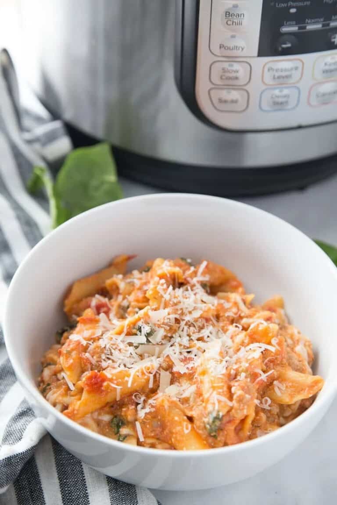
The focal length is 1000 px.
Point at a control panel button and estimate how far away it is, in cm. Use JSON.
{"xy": [230, 73], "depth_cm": 54.6}
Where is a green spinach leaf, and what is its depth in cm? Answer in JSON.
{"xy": [79, 183], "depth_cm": 62.1}
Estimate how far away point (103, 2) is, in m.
0.54
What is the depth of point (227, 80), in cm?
55.0
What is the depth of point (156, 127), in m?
0.59
